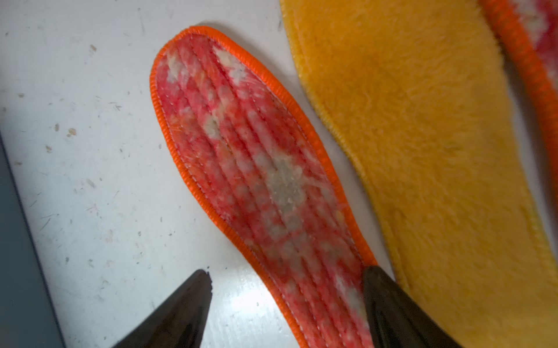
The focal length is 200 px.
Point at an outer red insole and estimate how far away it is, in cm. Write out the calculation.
Pixel: (257, 180)
Edges: (220, 229), (327, 154)
Apparent span = sqrt((327 - 220)**2 + (229 - 154)**2) = 131 px
Real span ~ 6.7 cm
Distance = focal length * real span / apparent span = 200 * 6.7 / 131 = 10.2 cm
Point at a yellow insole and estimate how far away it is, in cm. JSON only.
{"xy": [423, 150], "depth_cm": 8.5}
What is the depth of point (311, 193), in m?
0.095
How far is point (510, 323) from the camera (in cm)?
8.3
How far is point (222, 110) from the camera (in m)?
0.100
